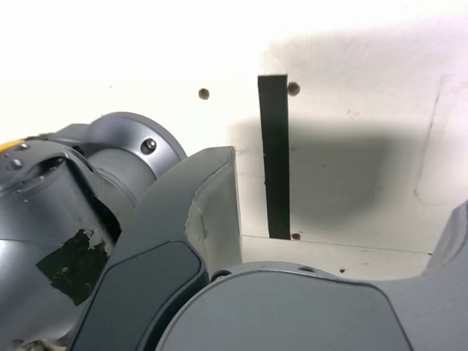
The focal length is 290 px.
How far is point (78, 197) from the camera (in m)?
0.17
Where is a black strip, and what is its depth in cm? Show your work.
Location: (275, 154)
Edge pixels: (263, 157), (289, 157)
Size in pixels = 289 - 263 = 26 px
True size ≈ 2.0 cm
Distance = focal length · true size / size in pixels = 290 · 2.0 / 26 = 22.3 cm
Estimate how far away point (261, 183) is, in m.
0.24
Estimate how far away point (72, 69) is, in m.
0.23
